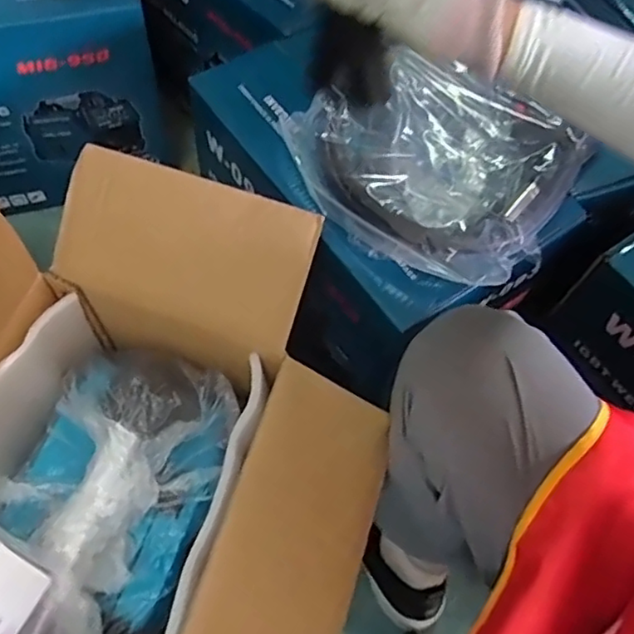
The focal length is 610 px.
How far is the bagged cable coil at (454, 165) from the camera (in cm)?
60.5
